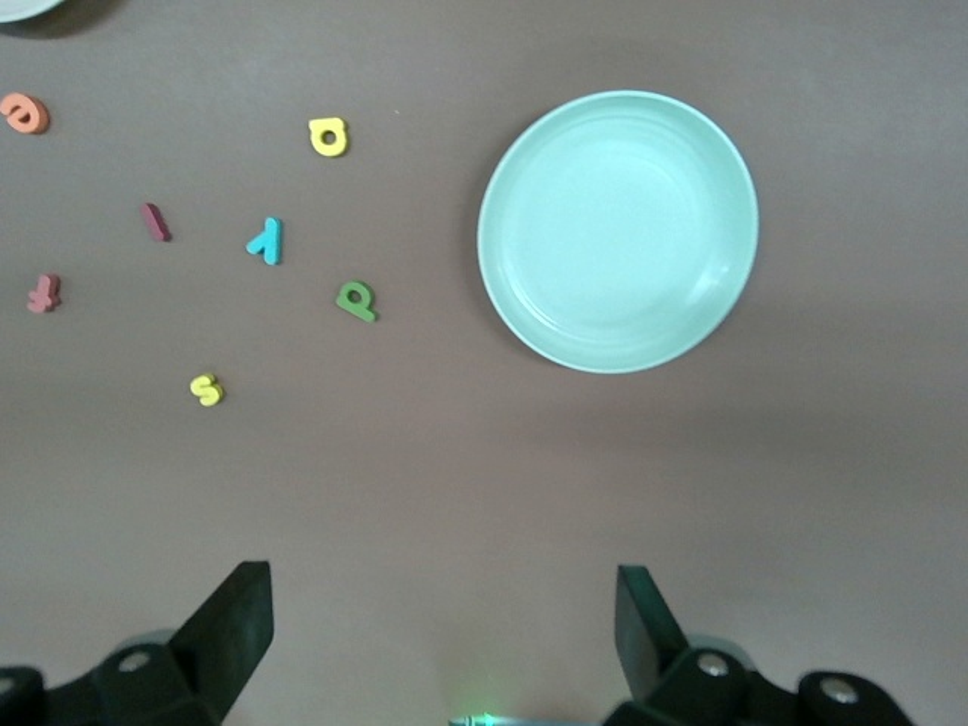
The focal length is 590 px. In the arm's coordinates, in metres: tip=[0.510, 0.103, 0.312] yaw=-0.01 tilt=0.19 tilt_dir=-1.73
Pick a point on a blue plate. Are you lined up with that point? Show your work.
Blue plate: at (620, 223)
Going straight down, the gripper lands at: (481, 320)
Gap right in the picture ≈ 0.104 m
Gap up in the picture ≈ 0.076 m
Picture right, in the arm's axes = (cos(yaw), sin(yaw)) = (cos(-0.01), sin(-0.01)) = (1.000, -0.010)
Picture up, in the arm's axes = (-sin(yaw), cos(yaw)) = (0.010, 1.000)
Move = gap right * picture right + gap up * picture up = 0.104 * (1.000, -0.010) + 0.076 * (0.010, 1.000) = (0.105, 0.075) m
Goal = tip + move = (0.510, 0.103) + (0.105, 0.075) = (0.615, 0.178) m
Distance to move = sqrt(0.105^2 + 0.075^2) = 0.129 m
Lined up (within 0.02 m)? 0.129 >= 0.02, so no
